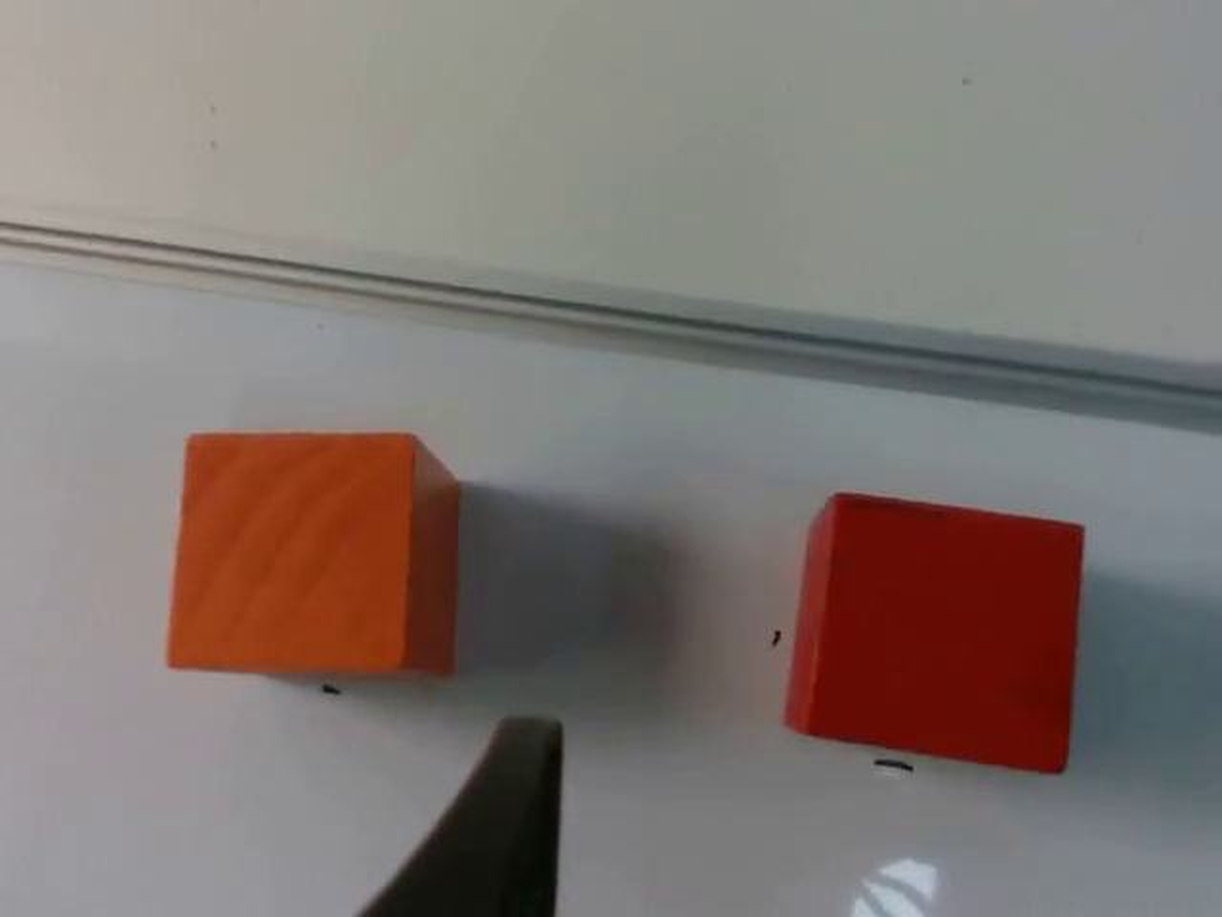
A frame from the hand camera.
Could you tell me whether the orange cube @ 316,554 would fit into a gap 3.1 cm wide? no
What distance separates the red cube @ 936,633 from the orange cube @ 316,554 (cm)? 12.8 cm
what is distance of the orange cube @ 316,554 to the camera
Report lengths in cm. 24.4 cm
